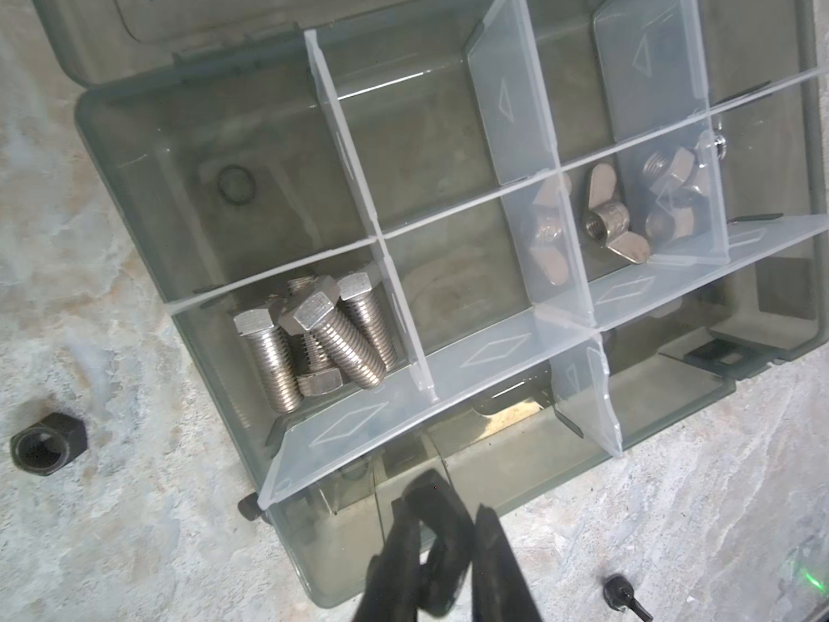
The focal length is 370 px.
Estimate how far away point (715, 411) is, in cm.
26.4
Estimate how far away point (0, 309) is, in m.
0.155
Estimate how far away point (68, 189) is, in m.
0.155
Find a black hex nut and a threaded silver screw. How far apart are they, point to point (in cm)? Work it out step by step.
Black hex nut: at (51, 442), depth ~ 16.3 cm
Threaded silver screw: at (362, 307), depth ~ 17.0 cm
Offset across the image ~ 14.6 cm
Depth offset = 17.0 - 16.3 = 0.7 cm
Distance = sqrt(offset across the image**2 + depth offset**2) = sqrt(14.6**2 + 0.7**2) = 14.6 cm
